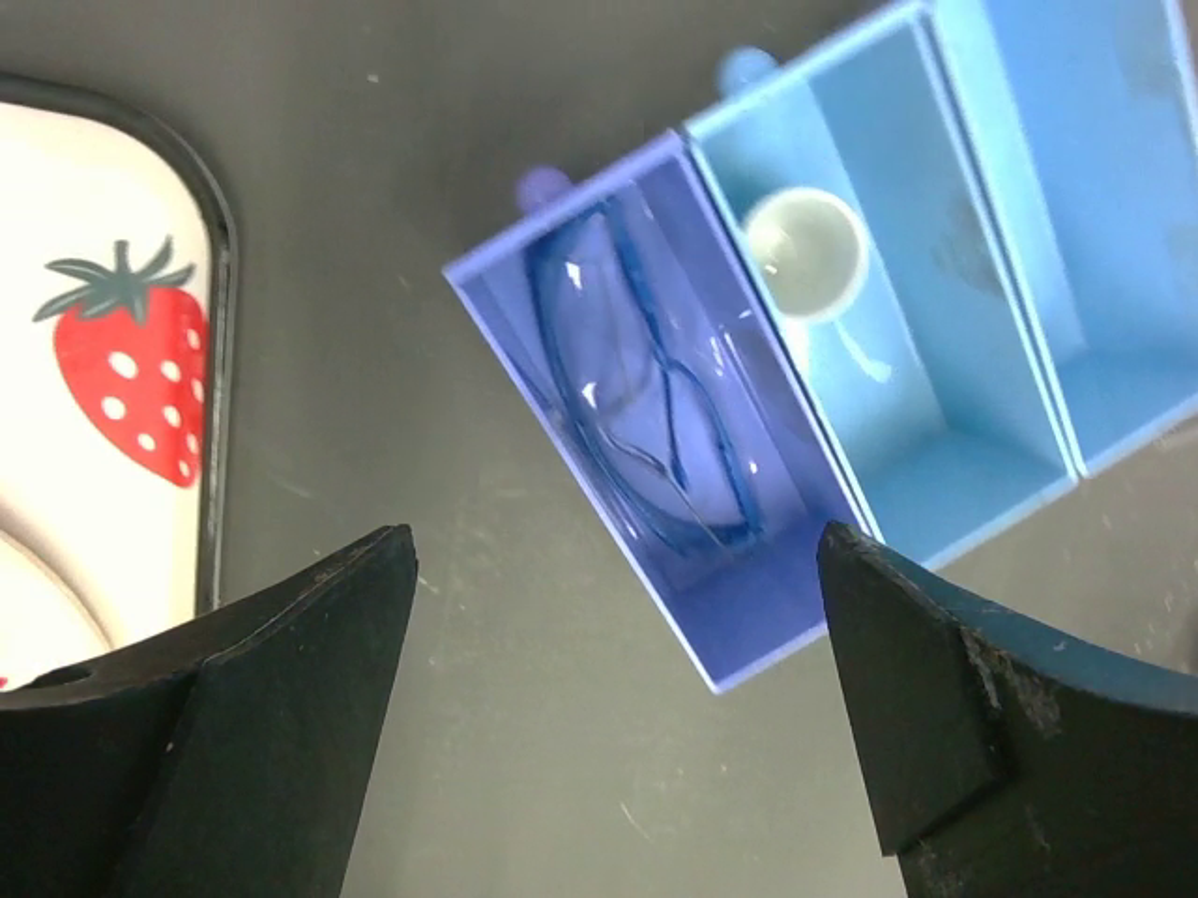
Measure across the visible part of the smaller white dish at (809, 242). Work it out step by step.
True size ≈ 4.6 cm
Edges: (785, 189), (838, 312)
Size in pixels = sqrt((838 - 785)^2 + (312 - 189)^2) = 134 px
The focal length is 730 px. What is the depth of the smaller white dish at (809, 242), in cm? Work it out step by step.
Depth = focal length * true size / size in pixels = 730 * 4.6 / 134 = 25.1 cm
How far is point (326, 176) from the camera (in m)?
0.254
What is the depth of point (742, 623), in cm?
27.6
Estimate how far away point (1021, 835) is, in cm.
7.4
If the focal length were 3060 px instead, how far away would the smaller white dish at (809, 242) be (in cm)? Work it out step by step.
Depth = focal length * true size / size in pixels = 3060 * 4.6 / 134 = 105.0 cm
